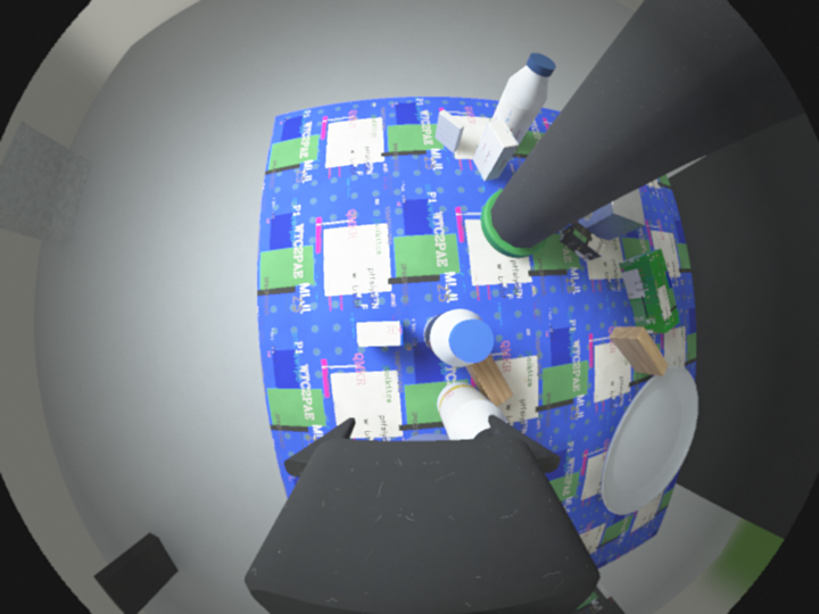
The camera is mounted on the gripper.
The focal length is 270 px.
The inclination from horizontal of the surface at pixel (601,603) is 90°.
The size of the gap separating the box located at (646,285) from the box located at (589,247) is 0.06m.
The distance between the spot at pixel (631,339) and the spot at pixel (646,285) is 0.08m.
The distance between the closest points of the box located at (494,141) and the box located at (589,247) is 0.11m.
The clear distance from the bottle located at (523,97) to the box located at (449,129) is 0.05m.
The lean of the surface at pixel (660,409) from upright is 90°.
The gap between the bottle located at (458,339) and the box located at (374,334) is 0.02m.
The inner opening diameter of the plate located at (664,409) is 0.27m.
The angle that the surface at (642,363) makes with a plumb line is 0°.
